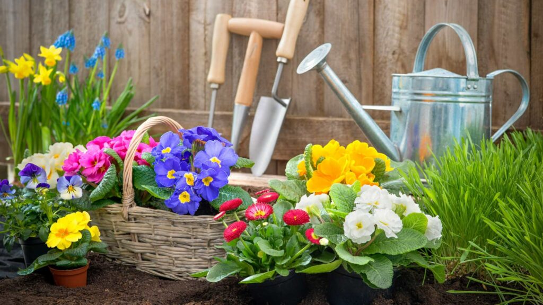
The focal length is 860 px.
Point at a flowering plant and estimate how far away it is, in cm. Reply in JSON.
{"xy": [264, 241], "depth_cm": 112.1}
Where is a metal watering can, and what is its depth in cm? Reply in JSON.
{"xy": [425, 103], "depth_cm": 145.3}
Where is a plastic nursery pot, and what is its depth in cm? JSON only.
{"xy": [350, 289], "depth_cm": 112.3}
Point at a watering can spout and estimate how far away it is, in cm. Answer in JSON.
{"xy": [348, 101], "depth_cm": 147.5}
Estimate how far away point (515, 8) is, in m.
1.650
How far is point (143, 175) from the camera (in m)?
1.300
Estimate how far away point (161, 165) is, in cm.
123.7
